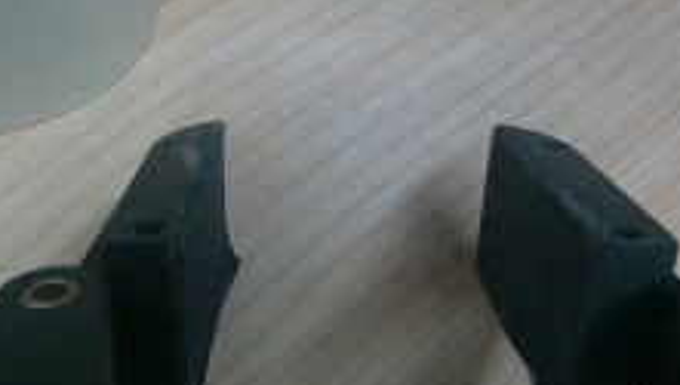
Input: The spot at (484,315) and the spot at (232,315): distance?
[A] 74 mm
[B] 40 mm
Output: B
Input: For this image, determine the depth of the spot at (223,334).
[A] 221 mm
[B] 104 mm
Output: B
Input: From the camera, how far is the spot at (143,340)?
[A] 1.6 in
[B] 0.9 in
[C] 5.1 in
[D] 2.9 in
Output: D
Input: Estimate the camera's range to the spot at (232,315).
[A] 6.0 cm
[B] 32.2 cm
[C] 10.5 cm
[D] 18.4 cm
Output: C
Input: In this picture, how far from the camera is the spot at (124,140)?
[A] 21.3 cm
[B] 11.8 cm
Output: B
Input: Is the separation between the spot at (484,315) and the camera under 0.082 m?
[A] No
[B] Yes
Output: A
